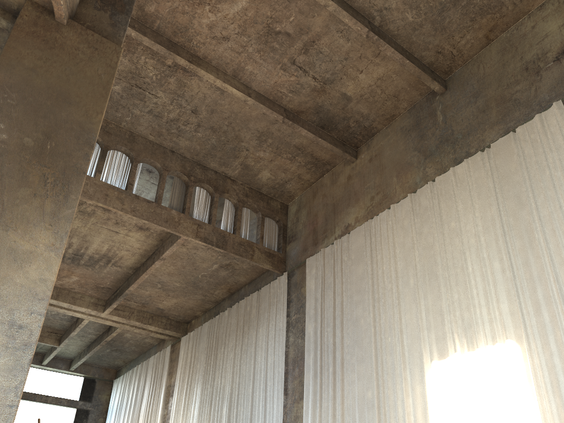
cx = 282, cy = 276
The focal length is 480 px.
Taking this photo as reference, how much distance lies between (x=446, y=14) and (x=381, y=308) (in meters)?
6.68

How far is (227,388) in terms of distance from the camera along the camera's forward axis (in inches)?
639

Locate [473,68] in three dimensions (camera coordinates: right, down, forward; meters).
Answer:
(4.54, -4.96, 11.49)

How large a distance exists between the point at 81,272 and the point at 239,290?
5699 mm

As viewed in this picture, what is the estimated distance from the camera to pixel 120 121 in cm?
1385

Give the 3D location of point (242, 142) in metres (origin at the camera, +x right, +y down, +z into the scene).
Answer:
(-1.17, -3.99, 14.41)

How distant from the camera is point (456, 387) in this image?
9026 millimetres

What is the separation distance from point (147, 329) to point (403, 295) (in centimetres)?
1296

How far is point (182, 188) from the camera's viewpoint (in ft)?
48.9

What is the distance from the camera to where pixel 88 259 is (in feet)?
54.1

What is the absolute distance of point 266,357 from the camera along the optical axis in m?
14.7

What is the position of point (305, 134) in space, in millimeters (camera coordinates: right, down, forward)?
(669, -3973, 13514)

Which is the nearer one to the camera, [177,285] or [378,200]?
[378,200]

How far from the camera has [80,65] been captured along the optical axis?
5.46 m

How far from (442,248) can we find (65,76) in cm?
777

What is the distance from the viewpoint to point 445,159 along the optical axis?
37.1 feet

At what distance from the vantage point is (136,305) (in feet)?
64.7

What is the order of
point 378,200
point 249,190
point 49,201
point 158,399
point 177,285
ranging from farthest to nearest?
point 158,399
point 177,285
point 249,190
point 378,200
point 49,201

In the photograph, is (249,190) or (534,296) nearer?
(534,296)

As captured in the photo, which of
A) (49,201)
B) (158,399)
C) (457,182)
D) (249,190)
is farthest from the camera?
(158,399)

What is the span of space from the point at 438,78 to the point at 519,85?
228 centimetres

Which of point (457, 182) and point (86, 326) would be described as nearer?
point (457, 182)

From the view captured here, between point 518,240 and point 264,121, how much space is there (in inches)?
304
